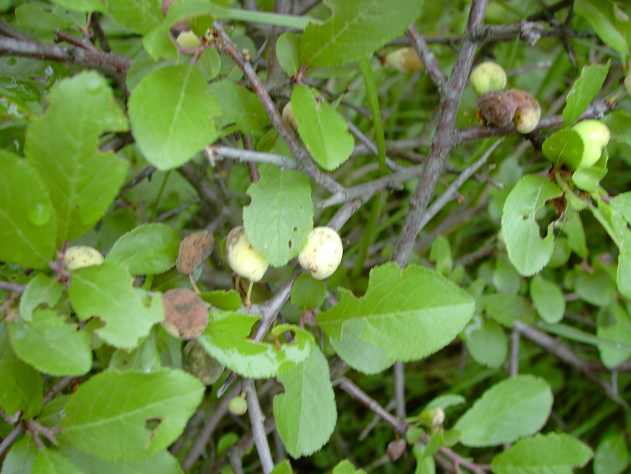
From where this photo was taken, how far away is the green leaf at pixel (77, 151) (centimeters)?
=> about 16.1 cm
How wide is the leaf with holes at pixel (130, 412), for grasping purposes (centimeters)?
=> about 2.5 cm
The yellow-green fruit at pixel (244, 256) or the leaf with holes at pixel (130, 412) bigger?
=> the leaf with holes
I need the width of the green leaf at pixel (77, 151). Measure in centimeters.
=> about 2.6 cm
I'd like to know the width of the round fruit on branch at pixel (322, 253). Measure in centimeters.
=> about 1.2 cm
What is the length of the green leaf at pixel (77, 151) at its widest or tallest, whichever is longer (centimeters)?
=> about 4.3 cm
